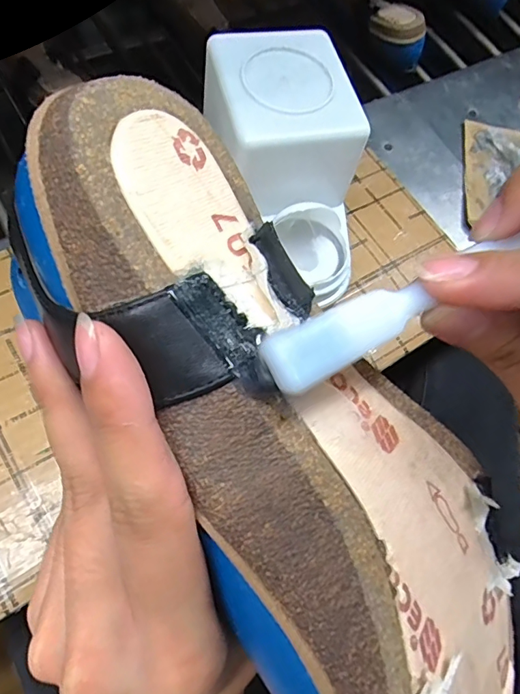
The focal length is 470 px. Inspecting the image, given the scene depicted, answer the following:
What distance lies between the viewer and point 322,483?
11.2 cm

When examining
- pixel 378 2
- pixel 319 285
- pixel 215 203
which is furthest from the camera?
pixel 378 2

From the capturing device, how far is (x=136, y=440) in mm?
102

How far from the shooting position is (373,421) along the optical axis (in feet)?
0.425

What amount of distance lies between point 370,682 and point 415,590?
0.075 ft

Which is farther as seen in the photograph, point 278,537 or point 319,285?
point 319,285

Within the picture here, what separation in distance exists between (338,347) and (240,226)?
48mm

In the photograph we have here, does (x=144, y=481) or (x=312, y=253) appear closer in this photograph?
(x=144, y=481)

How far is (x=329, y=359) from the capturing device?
4.01 inches

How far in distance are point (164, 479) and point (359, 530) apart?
47 mm

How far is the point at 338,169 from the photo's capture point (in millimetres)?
357

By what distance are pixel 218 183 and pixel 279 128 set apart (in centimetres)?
21.4

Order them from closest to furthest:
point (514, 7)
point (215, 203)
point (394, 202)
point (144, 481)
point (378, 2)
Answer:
point (144, 481) < point (215, 203) < point (394, 202) < point (378, 2) < point (514, 7)

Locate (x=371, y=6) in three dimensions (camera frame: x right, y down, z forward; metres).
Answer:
(0.131, -0.398, 0.555)

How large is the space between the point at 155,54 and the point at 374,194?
1.039 feet

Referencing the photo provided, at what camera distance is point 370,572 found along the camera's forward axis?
10.7cm

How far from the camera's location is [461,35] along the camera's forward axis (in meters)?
0.667

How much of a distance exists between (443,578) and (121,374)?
9.5 cm

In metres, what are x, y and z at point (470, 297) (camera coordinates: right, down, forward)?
(0.050, -0.012, 0.112)

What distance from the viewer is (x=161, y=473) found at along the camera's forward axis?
0.105 metres

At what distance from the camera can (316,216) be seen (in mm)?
374

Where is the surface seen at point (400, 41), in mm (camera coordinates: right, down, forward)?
(160, -349, 542)

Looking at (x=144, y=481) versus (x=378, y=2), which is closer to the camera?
(x=144, y=481)
